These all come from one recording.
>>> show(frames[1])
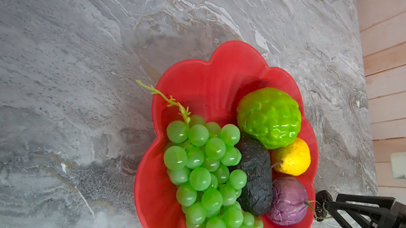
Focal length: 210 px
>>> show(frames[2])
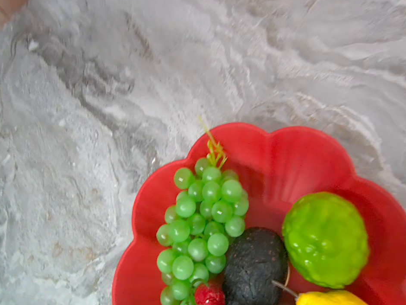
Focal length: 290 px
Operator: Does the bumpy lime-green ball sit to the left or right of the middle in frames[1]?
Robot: Right.
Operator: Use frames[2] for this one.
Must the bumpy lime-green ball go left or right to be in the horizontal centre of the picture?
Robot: Left.
